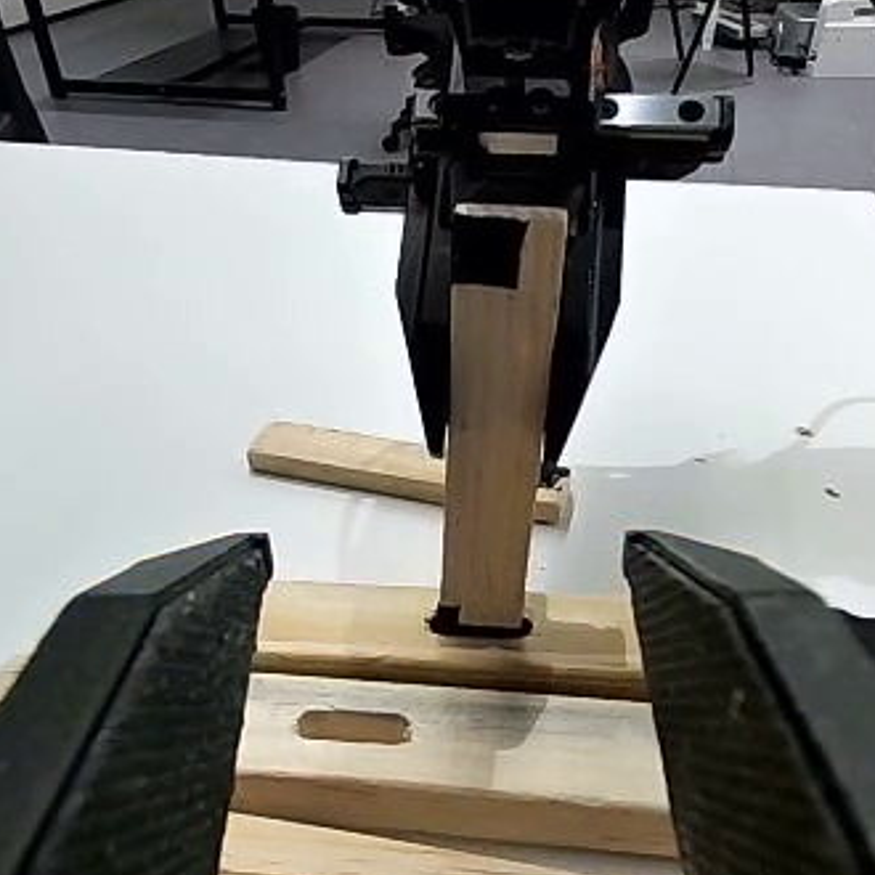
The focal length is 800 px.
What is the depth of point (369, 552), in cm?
30.0
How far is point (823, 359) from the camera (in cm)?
40.9
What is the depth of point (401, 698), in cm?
22.8
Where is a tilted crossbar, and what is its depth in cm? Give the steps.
Pixel: (502, 436)
Edges: (452, 419), (545, 424)
Size in pixels = √((545 - 452)² + (424 - 419)²) = 93 px
Actual size ≈ 2.3 cm
Distance from the camera = focal length · actual size / size in pixels = 800 · 2.3 / 93 = 19.8 cm
